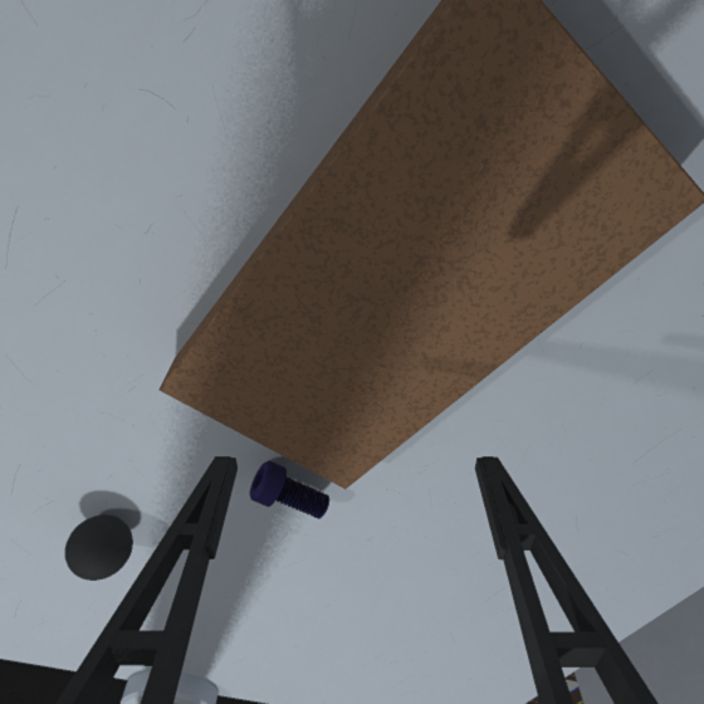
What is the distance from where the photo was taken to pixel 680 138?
0.634ft

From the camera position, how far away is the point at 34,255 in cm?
22.7

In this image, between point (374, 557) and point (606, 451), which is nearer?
point (606, 451)

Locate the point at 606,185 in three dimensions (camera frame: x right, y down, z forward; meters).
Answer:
(0.090, -0.059, 0.177)

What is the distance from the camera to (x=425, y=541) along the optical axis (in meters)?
0.35

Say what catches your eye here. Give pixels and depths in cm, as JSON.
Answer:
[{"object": "ball", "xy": [98, 547], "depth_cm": 31.0}, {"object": "bolt", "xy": [287, 490], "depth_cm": 29.6}, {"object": "box", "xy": [433, 240], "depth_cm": 19.0}]

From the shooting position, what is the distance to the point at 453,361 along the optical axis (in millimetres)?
224

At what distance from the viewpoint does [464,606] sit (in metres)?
0.40

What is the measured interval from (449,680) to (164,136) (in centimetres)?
52.2

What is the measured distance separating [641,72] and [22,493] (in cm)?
40.1

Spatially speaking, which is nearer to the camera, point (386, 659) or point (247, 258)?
point (247, 258)

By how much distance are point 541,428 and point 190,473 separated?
8.35 inches

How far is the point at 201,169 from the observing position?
0.20 m

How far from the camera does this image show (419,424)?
247 millimetres

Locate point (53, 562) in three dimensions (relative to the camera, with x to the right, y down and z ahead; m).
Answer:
(-0.223, 0.157, 0.375)

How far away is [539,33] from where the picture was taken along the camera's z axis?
151 millimetres

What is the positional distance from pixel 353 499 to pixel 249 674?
286mm

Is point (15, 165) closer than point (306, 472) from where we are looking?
Yes
